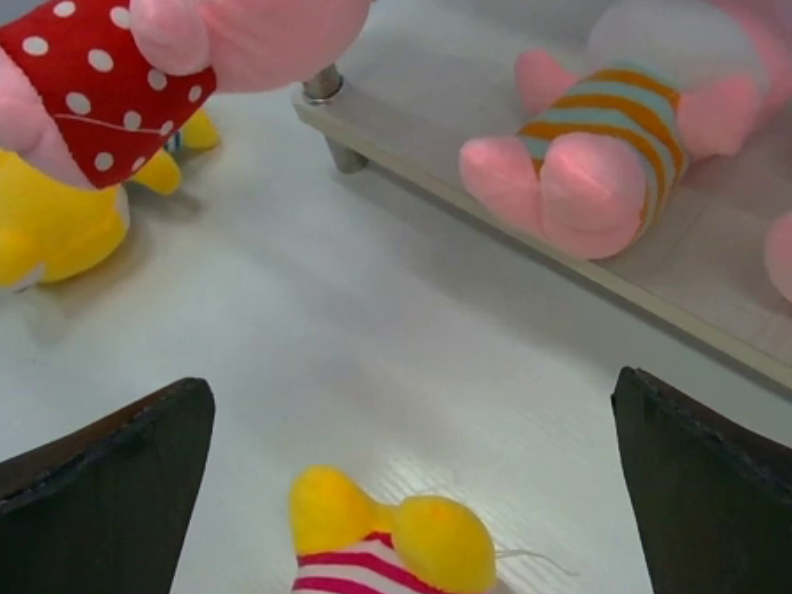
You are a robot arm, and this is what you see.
- To keep away from the red dotted shirt located at (116,107), should the gripper head left or head right?
[A] right [B] left
- A
- Would the fingertips end up beyond the red dotted shirt located at (116,107) if the gripper moved forward exactly 0.3 metres?
[A] Yes [B] No
- A
